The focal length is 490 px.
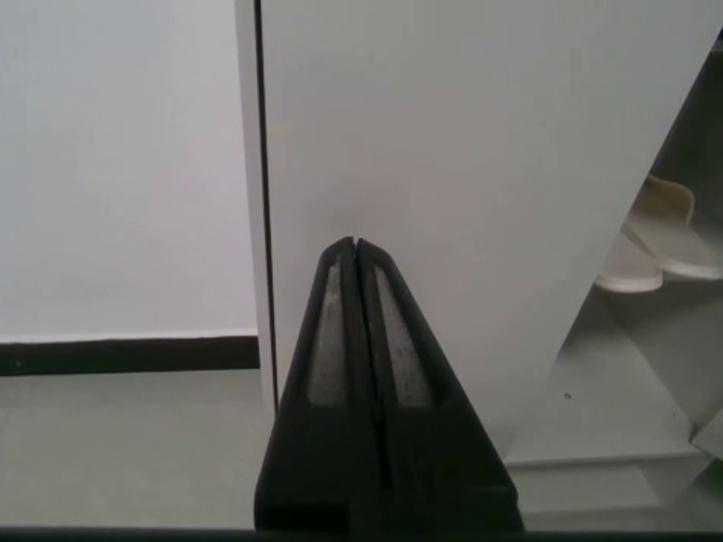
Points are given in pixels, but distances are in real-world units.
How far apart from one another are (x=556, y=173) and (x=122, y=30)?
1.491 feet

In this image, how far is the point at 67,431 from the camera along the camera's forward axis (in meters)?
0.71

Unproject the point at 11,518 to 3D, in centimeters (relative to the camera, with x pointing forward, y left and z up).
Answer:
(58.9, 45.1, -32.0)

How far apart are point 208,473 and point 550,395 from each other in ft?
1.59

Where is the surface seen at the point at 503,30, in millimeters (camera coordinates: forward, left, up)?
(267, -73, 125)

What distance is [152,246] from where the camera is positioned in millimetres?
667

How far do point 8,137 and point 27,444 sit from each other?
0.45m

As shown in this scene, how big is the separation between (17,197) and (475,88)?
59.3 cm

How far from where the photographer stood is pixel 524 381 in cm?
47.2

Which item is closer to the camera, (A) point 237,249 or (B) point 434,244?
(B) point 434,244

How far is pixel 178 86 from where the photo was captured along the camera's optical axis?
0.54 m

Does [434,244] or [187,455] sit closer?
[434,244]

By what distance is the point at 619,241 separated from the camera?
1.751 feet

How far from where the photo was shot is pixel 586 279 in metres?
0.40

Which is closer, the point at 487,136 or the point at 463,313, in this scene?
the point at 487,136

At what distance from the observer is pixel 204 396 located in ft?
2.55

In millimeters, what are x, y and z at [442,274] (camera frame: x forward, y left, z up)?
(368, -57, -3)

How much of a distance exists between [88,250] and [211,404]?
0.30 metres

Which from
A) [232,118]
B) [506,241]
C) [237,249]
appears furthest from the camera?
[237,249]

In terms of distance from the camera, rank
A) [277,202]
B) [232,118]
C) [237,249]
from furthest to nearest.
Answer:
[237,249]
[232,118]
[277,202]

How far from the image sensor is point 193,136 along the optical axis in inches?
22.87

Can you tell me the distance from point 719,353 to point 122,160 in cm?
75.0

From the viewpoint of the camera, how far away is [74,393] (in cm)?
75.8
